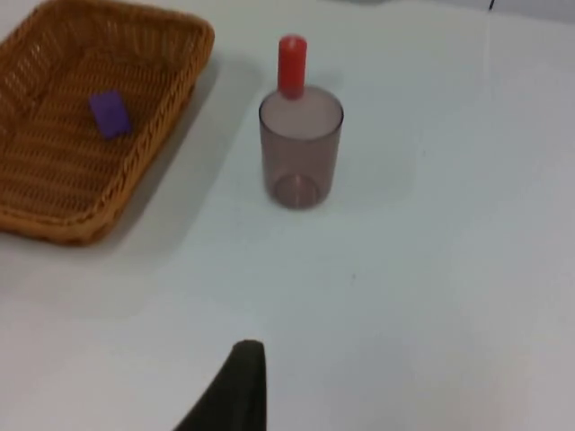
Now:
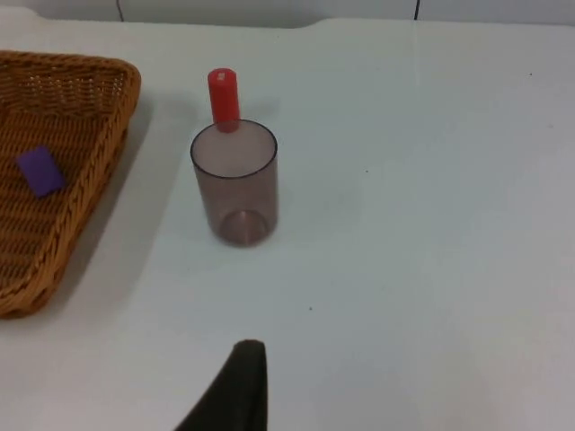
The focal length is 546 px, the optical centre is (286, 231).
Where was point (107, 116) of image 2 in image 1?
[177, 70]
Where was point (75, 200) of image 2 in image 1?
[143, 145]
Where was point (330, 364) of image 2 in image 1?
[365, 331]
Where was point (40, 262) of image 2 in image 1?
[107, 197]
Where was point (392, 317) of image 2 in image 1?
[431, 296]
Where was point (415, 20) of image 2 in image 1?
[489, 12]
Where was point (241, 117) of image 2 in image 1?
[308, 84]
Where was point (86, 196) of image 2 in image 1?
[153, 141]
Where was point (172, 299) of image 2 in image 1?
[221, 250]
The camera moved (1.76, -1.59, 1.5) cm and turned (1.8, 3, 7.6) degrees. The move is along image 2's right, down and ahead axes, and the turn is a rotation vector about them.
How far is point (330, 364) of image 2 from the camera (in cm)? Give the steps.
Same point in image 1: (365, 331)
Lens distortion: small
With the camera's turn undone = (365, 331) rotated by (-1.8, -3, -7.6) degrees = (350, 339)
Shift in y = 339 − 364 = -25 px
Pixels from centre = 339 − 231 = 108 px
Depth = (focal length × move down − pixels from centre × move ahead) ÷ shift = (546 × (-1.59) − 108 × 1.5) ÷ (-25) = (-868.14 − 162) ÷ (-25) = -1030.14 ÷ (-25) = 41.2 cm
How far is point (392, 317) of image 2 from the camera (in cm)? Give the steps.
Same point in image 1: (431, 296)
Lens distortion: small
With the camera's turn undone = (431, 296) rotated by (-1.8, -3, -7.6) degrees = (410, 295)
Shift in y = 295 − 317 = -22 px
Pixels from centre = 295 − 231 = 64 px
Depth = (focal length × move down − pixels from centre × move ahead) ÷ shift = (546 × (-1.59) − 64 × 1.5) ÷ (-22) = (-868.14 − 96) ÷ (-22) = -964.14 ÷ (-22) = 43.8 cm
